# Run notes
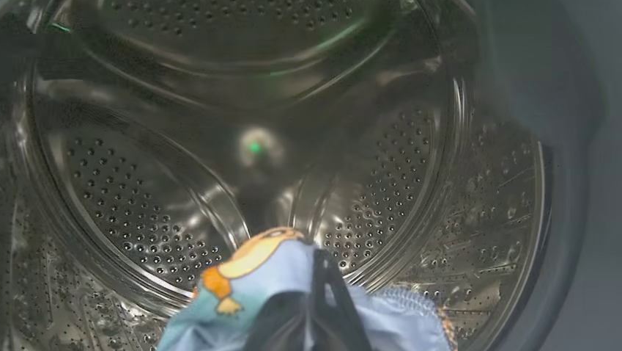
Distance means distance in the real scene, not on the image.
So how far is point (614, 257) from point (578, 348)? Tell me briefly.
Around 4.9 cm.
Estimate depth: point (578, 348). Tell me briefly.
It's 17.0 cm away.
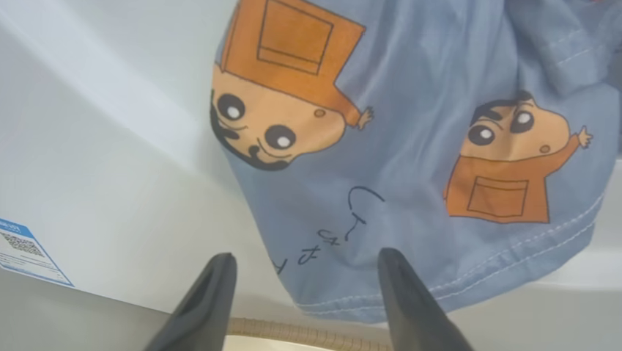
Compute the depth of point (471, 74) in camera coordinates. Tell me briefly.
I'd estimate 11.0 cm.
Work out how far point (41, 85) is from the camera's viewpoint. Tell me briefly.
Looks like 13.6 cm.
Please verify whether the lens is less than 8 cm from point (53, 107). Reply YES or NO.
NO.
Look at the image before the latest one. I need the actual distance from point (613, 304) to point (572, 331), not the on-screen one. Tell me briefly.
It's about 2.8 cm.
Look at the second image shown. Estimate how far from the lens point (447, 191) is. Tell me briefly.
Depth: 12.6 cm.
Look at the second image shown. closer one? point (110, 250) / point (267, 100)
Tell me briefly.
Point (267, 100) is nearer.
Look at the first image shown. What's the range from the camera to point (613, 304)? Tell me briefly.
That's 15.8 cm.
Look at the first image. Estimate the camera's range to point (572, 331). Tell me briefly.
I'd say 17.6 cm.
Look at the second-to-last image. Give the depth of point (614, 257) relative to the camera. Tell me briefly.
Its depth is about 16.1 cm.
